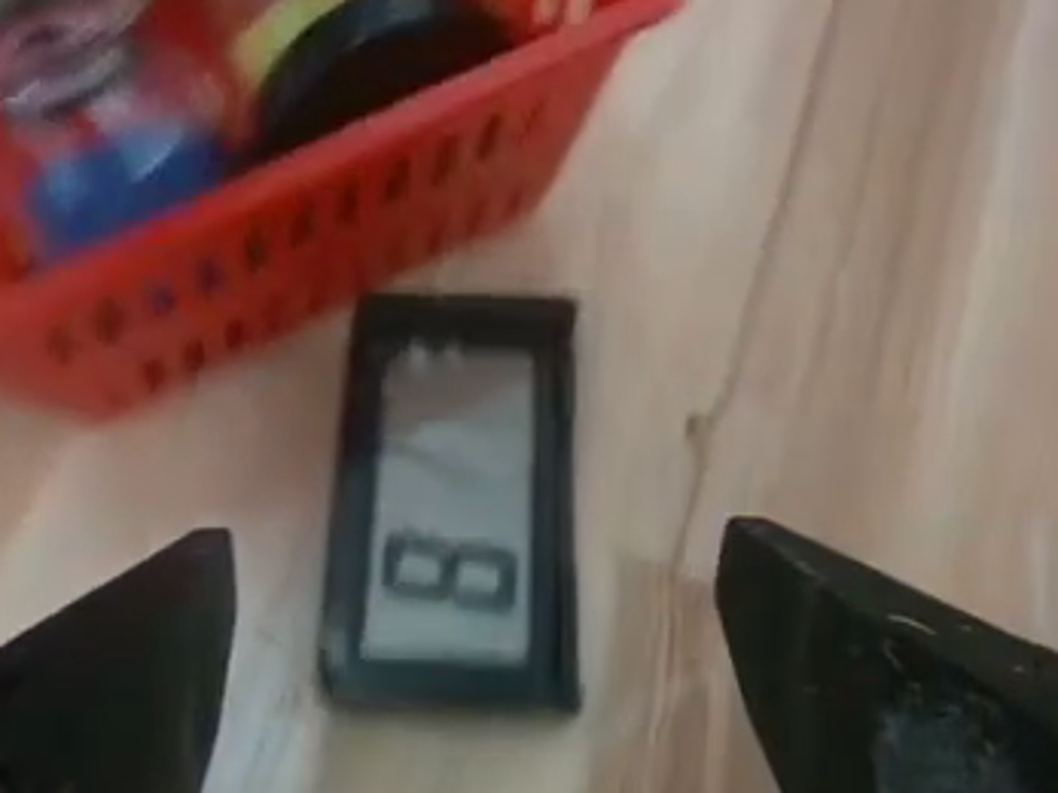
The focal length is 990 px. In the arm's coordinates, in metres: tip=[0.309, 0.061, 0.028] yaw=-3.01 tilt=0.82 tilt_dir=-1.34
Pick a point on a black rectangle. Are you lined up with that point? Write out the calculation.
Black rectangle: pixel (458, 538)
Where the gripper would land if lowered straight down: (497, 623)
Error right in the image ≈ -0.004 m
Error up in the image ≈ 0.013 m
Image right, in the arm's axes = (cos(yaw), sin(yaw)) = (cos(-3.01), sin(-3.01)) = (-0.991, -0.131)
Image up, in the arm's axes = (-sin(yaw), cos(yaw)) = (0.131, -0.991)
Move = error right × image right + error up × image up = -0.004 × (-0.991, -0.131) + 0.013 × (0.131, -0.991) = (0.006, -0.012) m
Target = tip + move = (0.309, 0.061) + (0.006, -0.012) = (0.315, 0.049) m
Distance to move = √(0.006² + (-0.012)²) = 0.013 m
Lined up (within 0.02 m)? 0.013 < 0.02, so yes
